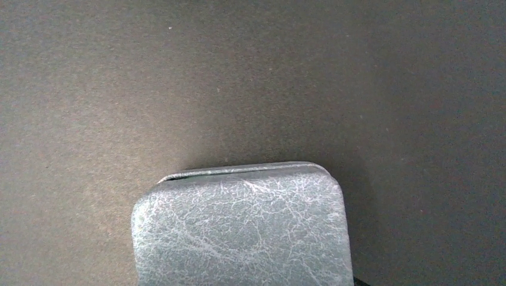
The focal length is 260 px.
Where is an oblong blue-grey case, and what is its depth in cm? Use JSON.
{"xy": [237, 224], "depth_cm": 7.5}
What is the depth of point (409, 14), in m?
0.109
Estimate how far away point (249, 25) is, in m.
0.109
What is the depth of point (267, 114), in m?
0.110
